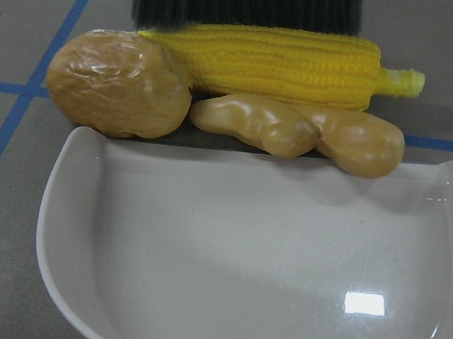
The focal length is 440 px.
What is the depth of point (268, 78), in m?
0.274
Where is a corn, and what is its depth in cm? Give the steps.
Location: (288, 65)
Edge pixels: (171, 51), (423, 81)
Apparent size = sqrt((423 - 171)^2 + (81 - 51)^2) = 254 px
True size ≈ 16.3 cm
Depth = focal length * true size / apparent size = 440 * 16.3 / 254 = 28.2 cm
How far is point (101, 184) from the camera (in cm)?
26.0
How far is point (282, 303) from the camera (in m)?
0.224
